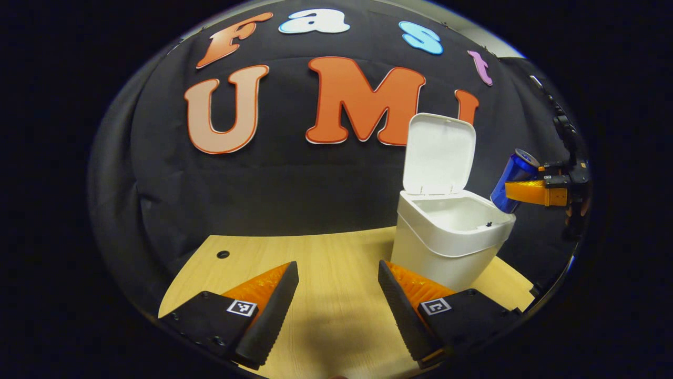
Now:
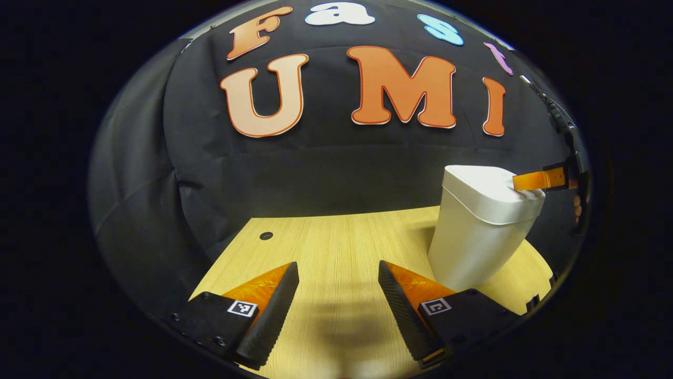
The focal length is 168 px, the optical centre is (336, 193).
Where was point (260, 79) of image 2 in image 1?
[220, 91]
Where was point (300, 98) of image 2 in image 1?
[255, 113]
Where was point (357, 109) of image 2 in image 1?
[312, 126]
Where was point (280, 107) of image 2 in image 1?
[235, 123]
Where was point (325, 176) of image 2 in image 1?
[278, 196]
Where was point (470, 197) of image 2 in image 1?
[425, 225]
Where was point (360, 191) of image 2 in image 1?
[315, 212]
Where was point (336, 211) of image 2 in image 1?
[291, 232]
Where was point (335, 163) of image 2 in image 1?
[287, 183]
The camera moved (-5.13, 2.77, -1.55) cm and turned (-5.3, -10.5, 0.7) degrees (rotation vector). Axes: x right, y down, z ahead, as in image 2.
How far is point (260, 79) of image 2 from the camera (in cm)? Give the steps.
In image 1: (220, 91)
Lens distortion: too large to triangulate
Estimated depth ≈ 35.0 cm
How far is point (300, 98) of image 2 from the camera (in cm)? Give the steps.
In image 1: (255, 113)
Lens distortion: too large to triangulate
Estimated depth ≈ 39.5 cm
